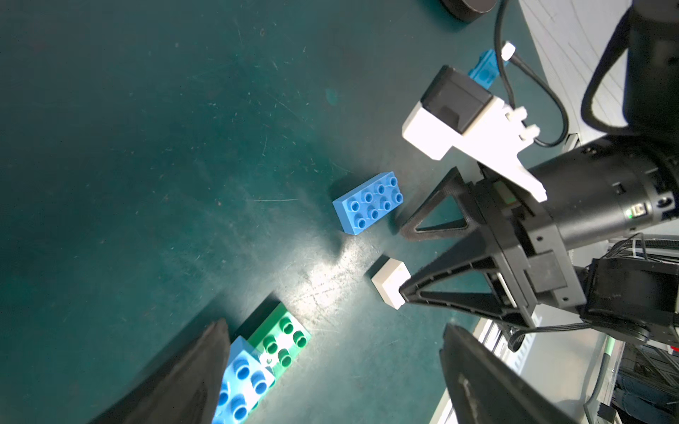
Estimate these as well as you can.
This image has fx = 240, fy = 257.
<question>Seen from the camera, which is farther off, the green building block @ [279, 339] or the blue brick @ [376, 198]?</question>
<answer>The blue brick.</answer>
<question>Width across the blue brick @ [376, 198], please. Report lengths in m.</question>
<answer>Approx. 0.035 meters.</answer>
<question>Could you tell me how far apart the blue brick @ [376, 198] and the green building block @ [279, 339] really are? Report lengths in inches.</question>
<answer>Approx. 5.4 inches.</answer>
